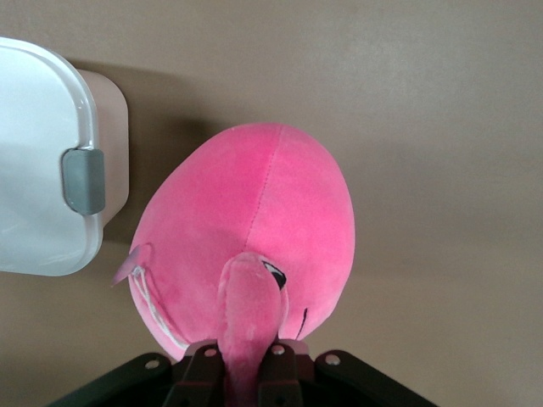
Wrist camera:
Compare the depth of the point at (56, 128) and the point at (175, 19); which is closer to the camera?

Between the point at (56, 128) and the point at (175, 19), the one more in the foreground is the point at (56, 128).

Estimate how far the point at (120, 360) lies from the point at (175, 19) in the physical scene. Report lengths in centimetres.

A straight line from the point at (175, 19) to the point at (120, 360) would be 56.7 cm long.

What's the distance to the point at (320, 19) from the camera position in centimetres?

The distance between the lens and the point at (320, 19) is 39.8 cm.

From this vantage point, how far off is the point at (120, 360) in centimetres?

The distance between the camera and the point at (120, 360) comes out to 58.9 cm.

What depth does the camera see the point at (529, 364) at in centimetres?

The camera sees the point at (529, 364) at a depth of 56.7 cm.

